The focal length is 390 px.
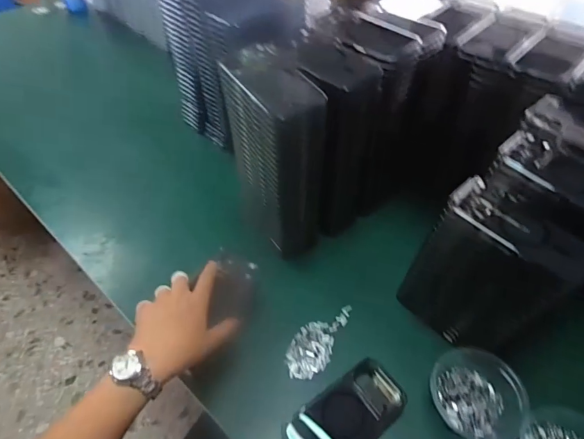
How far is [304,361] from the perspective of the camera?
0.529 m

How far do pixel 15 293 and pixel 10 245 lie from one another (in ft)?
0.862

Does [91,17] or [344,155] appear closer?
[344,155]

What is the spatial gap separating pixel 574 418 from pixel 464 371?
0.129m

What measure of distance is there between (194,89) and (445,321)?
674mm

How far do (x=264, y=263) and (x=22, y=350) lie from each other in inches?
47.89

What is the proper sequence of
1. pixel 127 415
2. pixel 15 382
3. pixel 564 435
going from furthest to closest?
pixel 15 382
pixel 564 435
pixel 127 415

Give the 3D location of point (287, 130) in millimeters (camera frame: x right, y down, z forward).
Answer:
(-4, -102, 453)

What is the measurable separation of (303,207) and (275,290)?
0.155 m

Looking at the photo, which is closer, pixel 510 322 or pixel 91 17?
pixel 510 322

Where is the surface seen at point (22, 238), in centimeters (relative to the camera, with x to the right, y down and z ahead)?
(-115.0, 8.3, 168.6)

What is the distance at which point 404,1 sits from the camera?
26.90 inches

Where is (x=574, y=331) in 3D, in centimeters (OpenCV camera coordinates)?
(54.3, 21.5, 71.6)

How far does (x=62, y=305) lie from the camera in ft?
4.825

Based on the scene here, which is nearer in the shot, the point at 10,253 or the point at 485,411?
the point at 485,411

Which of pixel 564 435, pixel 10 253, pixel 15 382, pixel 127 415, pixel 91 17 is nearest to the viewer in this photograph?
pixel 127 415

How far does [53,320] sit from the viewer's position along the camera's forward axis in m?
1.406

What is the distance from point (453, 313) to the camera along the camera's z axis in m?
0.523

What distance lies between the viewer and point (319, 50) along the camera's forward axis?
1.745 ft

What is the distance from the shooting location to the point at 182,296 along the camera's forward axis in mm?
455

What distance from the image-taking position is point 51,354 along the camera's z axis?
133.6 centimetres

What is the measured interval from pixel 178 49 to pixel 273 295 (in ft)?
1.716

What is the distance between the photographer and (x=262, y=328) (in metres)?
0.611
